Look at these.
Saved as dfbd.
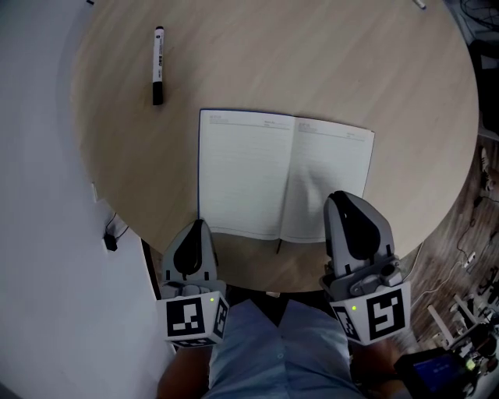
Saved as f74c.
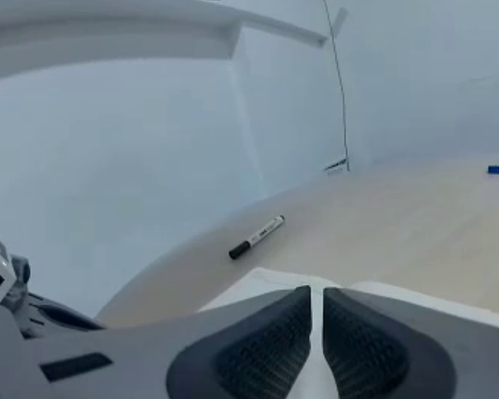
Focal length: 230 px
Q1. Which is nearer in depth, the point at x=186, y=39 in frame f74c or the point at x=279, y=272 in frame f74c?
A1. point at x=279, y=272 in frame f74c

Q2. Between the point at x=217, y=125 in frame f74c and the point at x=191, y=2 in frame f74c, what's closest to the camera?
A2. point at x=191, y=2 in frame f74c

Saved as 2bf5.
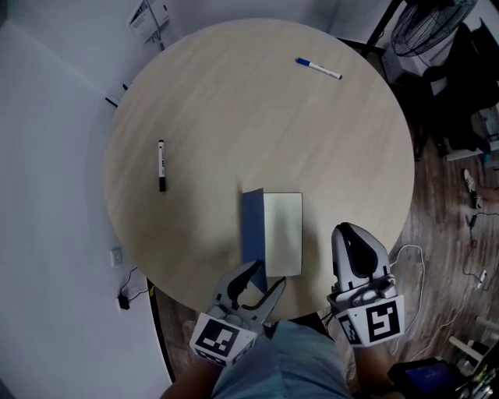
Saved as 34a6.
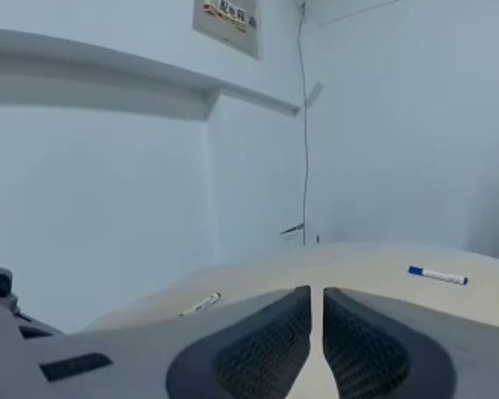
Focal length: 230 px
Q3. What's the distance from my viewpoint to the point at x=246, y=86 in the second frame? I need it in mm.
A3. 976

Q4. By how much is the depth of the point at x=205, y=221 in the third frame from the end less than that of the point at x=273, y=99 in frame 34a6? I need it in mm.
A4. 349

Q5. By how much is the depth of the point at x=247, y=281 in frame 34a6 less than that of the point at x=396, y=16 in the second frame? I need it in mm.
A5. 250

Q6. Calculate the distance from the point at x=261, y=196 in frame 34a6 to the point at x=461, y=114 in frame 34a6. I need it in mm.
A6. 1283

